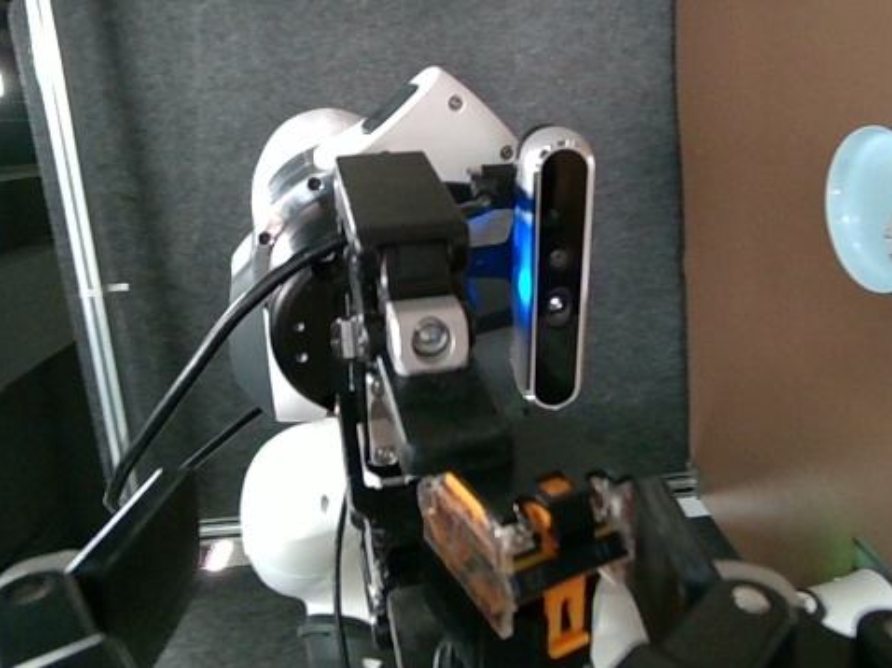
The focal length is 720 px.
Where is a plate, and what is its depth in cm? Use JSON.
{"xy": [885, 213], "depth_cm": 78.0}
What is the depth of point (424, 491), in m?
0.205
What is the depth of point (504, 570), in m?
0.170
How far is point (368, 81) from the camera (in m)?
1.433
